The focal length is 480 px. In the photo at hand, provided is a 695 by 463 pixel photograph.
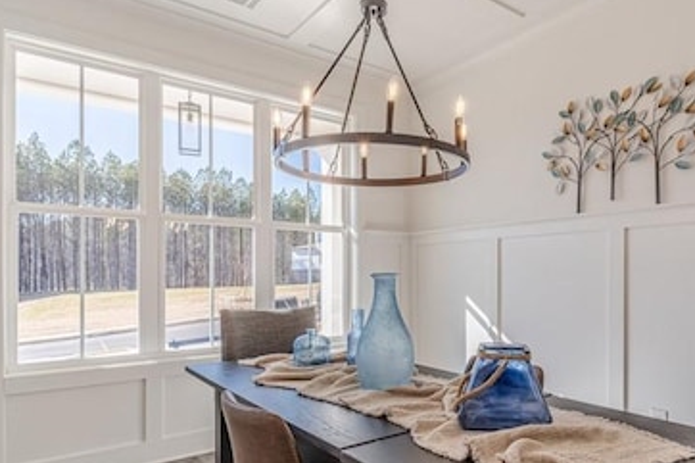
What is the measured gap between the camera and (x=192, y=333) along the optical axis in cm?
338

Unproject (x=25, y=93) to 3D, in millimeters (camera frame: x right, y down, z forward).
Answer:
(-1782, -760, 3137)

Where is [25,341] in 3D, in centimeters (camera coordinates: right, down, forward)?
(-177, 64, 298)

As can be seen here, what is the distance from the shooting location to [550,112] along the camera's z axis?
301cm

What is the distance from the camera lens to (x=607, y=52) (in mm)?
2688

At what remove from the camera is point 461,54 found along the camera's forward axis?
11.8 feet

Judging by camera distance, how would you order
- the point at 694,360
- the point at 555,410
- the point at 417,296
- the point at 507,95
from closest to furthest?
the point at 555,410, the point at 694,360, the point at 507,95, the point at 417,296

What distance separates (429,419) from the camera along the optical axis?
1254 mm

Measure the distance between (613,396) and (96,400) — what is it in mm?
3018

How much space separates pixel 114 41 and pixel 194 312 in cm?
172

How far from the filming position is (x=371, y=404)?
1460 millimetres

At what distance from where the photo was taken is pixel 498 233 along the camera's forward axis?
329 cm

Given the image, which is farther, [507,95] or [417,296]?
[417,296]

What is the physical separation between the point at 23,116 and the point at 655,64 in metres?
3.52

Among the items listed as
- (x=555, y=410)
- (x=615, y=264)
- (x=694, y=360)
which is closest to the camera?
(x=555, y=410)

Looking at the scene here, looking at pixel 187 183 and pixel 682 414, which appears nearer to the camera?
pixel 682 414

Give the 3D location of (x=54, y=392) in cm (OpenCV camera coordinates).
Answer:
(-161, 93, 292)

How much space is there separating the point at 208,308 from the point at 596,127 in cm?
275

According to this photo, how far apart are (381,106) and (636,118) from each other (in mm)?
2191

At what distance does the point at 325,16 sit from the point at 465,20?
0.89 metres

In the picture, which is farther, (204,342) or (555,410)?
(204,342)

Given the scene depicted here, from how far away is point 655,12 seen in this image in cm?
246

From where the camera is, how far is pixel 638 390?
2.36 m
